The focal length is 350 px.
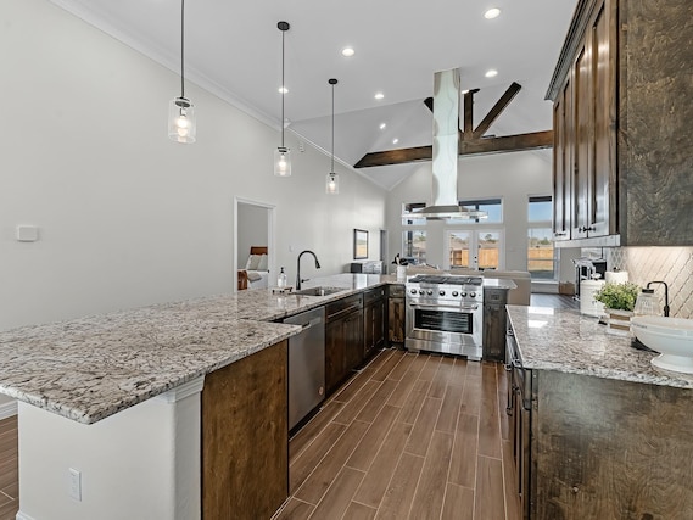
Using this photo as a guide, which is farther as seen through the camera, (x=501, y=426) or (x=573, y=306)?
(x=573, y=306)

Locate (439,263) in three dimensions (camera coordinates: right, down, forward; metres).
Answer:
(2.93, 0.12, 11.09)

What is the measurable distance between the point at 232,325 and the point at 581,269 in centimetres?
920

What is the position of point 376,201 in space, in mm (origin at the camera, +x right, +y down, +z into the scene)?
(931, -1810, 10751)

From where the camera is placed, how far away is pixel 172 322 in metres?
1.81

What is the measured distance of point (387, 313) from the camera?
4.49 metres

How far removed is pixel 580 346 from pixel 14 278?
3605 millimetres

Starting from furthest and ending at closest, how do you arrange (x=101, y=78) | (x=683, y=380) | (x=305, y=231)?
(x=305, y=231) → (x=101, y=78) → (x=683, y=380)

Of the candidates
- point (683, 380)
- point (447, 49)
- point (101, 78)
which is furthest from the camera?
point (447, 49)

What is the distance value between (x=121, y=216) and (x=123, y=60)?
57.4 inches

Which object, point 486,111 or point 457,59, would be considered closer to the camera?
point 457,59

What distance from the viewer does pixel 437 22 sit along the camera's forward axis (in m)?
3.19

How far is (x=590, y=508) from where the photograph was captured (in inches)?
52.0

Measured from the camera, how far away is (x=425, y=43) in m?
3.50

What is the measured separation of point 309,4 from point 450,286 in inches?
124

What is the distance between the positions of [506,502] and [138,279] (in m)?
3.43

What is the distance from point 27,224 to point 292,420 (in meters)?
2.45

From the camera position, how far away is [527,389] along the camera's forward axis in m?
1.42

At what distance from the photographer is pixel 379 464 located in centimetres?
210

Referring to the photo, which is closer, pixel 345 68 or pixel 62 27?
pixel 62 27

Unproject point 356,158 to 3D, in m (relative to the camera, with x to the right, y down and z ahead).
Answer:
(0.23, -2.47, 8.45)

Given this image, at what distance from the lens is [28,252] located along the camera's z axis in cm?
252

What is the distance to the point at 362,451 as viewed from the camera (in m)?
2.23
